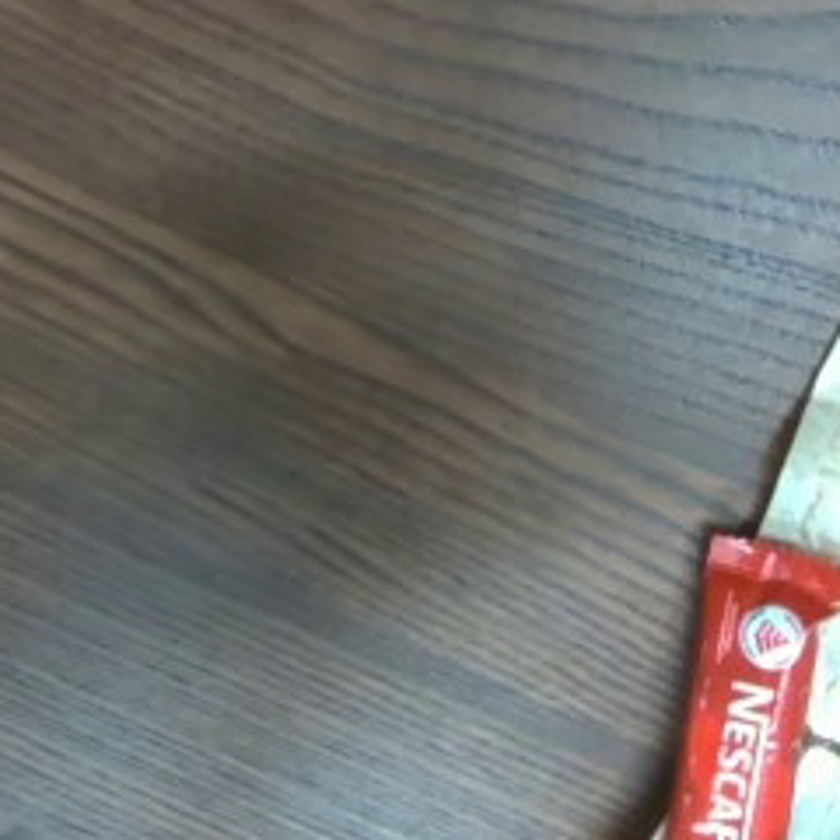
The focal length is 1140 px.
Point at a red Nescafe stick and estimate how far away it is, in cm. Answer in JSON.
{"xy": [775, 589], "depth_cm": 27.5}
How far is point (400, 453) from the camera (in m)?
0.285
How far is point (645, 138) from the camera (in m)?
0.274
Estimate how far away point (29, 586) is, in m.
0.288
